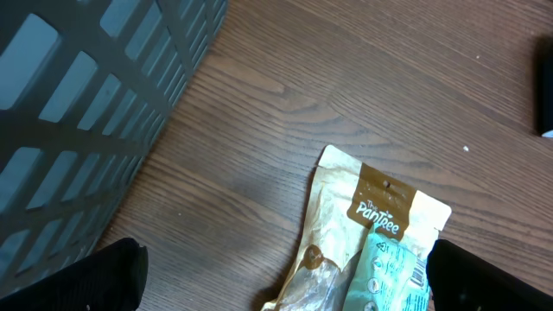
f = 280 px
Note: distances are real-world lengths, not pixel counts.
<question>how far between the point at (116,158) and the point at (55,209)</question>
<answer>The distance is about 5.4 cm.</answer>
<question>What is the depth value of the point at (55,209)?</question>
<answer>Somewhere near 15.1 cm.</answer>
<question>Checking: how far is the point at (238,140) from my camera right now?</question>
<answer>29.0 cm or so.</answer>
<question>I'd like to know how much farther the point at (385,275) is than the point at (32,234) from where the camera is.</question>
<answer>Approximately 11.1 cm.</answer>
<question>How far off is the point at (163,238) from the point at (385,275)?</question>
<answer>roughly 21.3 cm</answer>
<question>depth of the point at (379,199)</question>
<answer>28.9 cm or so.</answer>
